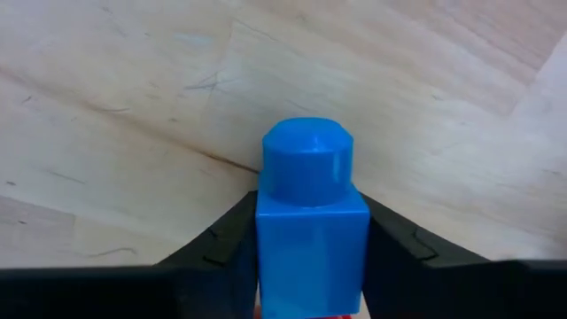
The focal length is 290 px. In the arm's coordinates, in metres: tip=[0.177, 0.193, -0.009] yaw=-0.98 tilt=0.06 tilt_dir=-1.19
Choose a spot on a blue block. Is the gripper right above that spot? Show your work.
Blue block: at (312, 209)
Where the gripper would land: (310, 207)
Error right in the picture ≈ -0.004 m
Error up in the picture ≈ 0.014 m
Picture right, in the arm's axes = (cos(yaw), sin(yaw)) = (cos(-0.98), sin(-0.98)) = (0.557, -0.830)
Picture up, in the arm's axes = (-sin(yaw), cos(yaw)) = (0.830, 0.557)
Move = error right × picture right + error up × picture up = -0.004 × (0.557, -0.830) + 0.014 × (0.830, 0.557) = (0.009, 0.011) m
New position = tip + move = (0.177, 0.193) + (0.009, 0.011) = (0.186, 0.204) m
Length of the move = √(0.009² + 0.011²) = 0.014 m
Lined up (within 0.02 m)? 0.014 < 0.02, so yes
